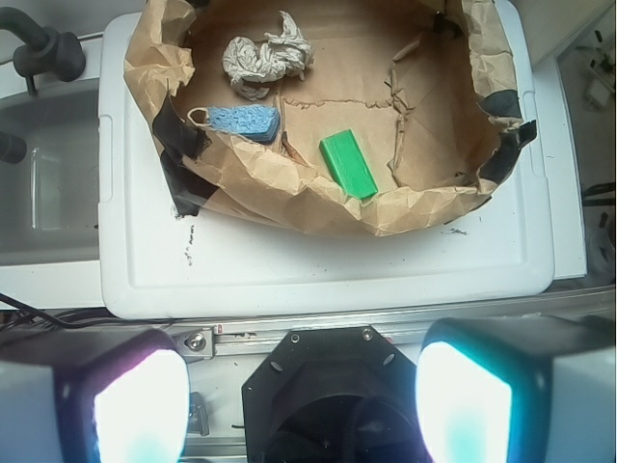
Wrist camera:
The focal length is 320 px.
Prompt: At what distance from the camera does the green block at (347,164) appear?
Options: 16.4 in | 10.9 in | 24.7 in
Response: 10.9 in

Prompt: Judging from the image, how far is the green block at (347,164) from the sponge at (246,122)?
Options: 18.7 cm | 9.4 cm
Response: 9.4 cm

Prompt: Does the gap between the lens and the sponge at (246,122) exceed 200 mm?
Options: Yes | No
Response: Yes

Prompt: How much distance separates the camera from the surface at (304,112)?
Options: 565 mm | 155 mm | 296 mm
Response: 296 mm

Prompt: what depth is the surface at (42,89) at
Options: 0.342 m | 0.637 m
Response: 0.342 m

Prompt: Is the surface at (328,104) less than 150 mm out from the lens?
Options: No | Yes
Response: No

